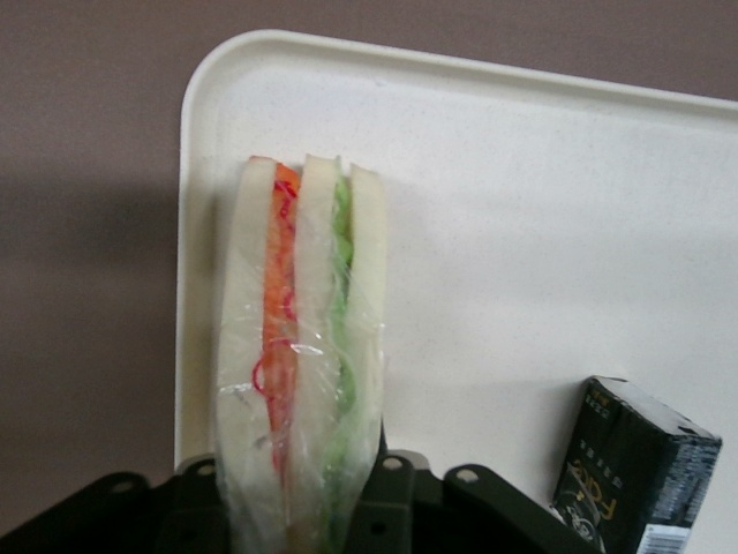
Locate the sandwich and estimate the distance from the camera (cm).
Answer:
(302,358), 12.2 cm
